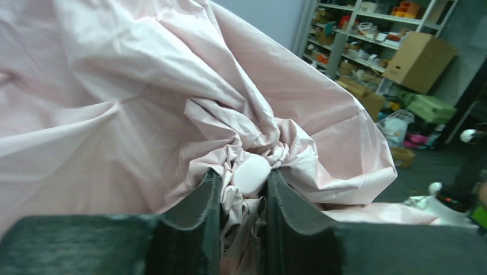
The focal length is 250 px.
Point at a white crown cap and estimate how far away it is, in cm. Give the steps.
Pixel: (253, 171)
Edges: (241, 164), (262, 183)
Apparent span = sqrt((262 - 241)^2 + (183 - 164)^2) = 28 px
True span: about 1.5 cm
Distance from the camera = focal length * true span / apparent span = 250 * 1.5 / 28 = 13.4 cm
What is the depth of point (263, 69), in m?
0.20
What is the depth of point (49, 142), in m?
0.13
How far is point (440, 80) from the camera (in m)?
3.75
